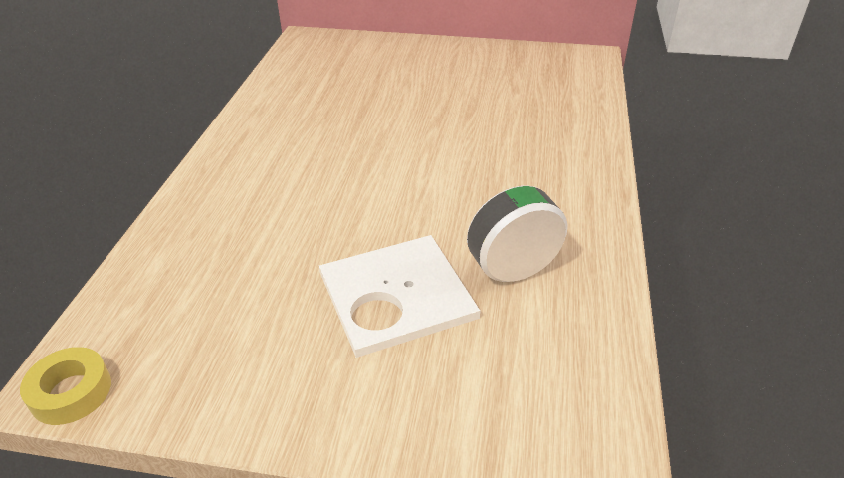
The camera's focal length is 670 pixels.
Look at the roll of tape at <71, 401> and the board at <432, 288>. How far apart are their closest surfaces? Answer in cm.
18.4 centimetres
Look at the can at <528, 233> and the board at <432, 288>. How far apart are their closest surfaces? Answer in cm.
2.1 centimetres
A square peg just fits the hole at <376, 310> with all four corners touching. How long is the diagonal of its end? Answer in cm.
4.4 centimetres
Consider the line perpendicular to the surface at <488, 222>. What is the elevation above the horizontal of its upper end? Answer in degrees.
40°
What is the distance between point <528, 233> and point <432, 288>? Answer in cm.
9.6 centimetres
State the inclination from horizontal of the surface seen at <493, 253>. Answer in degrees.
90°
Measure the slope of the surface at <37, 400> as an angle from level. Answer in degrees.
0°
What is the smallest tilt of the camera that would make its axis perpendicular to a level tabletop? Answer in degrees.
49°
